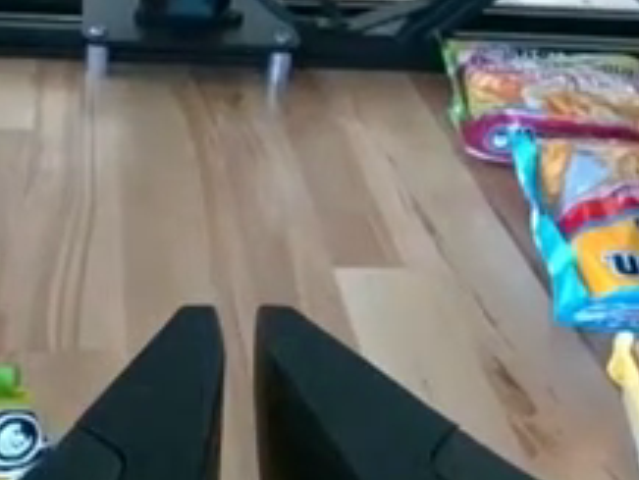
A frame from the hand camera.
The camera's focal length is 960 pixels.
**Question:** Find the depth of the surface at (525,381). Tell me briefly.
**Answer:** The camera sees the surface at (525,381) at a depth of 37.1 cm.

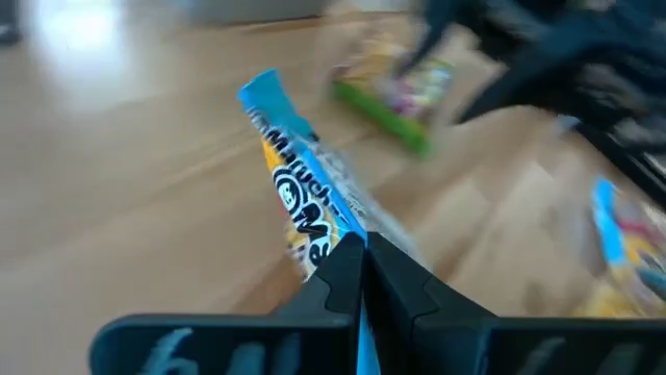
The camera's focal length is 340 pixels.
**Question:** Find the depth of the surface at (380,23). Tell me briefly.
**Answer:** The camera sees the surface at (380,23) at a depth of 43.9 cm.

